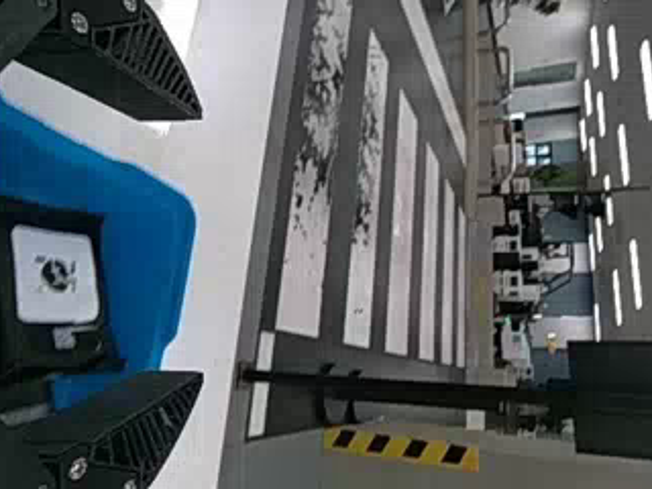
Question: Which is further off, the labelled packet at column 33, row 353 or the spot at column 290, row 196?
Answer: My answer is the spot at column 290, row 196.

Question: For this image, is the spot at column 453, row 459 less than 1.5 m away from the camera?
Answer: nope

Question: What is the distance between the camera and the spot at column 367, row 88?
Answer: Looks like 3.14 m.

Question: Under 5 m from the camera, the spot at column 487, row 88?
Answer: nope

Question: How far does the spot at column 540, row 339 lie from the point of view of this shot?
Answer: It's about 8.02 m away.

